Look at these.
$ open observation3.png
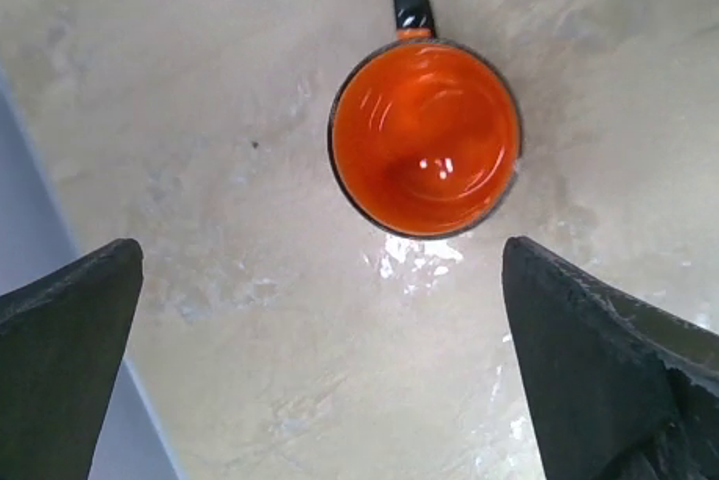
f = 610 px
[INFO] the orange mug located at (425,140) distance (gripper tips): 20.2 centimetres
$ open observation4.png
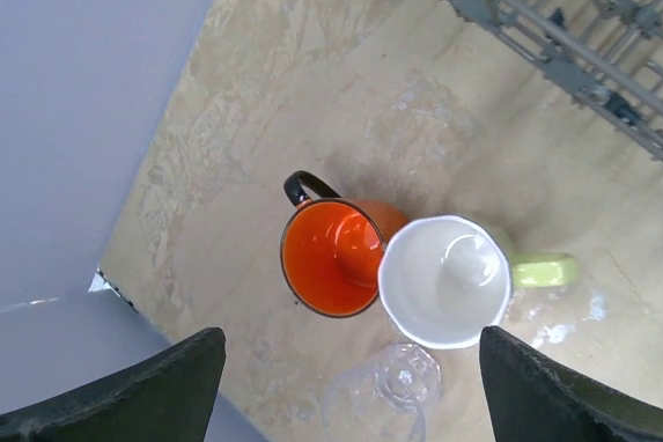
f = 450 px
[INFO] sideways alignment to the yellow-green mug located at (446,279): right 5.8 centimetres
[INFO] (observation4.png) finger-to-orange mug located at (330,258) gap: 23.6 centimetres
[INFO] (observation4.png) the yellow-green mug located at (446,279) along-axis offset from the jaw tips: 12.3 centimetres
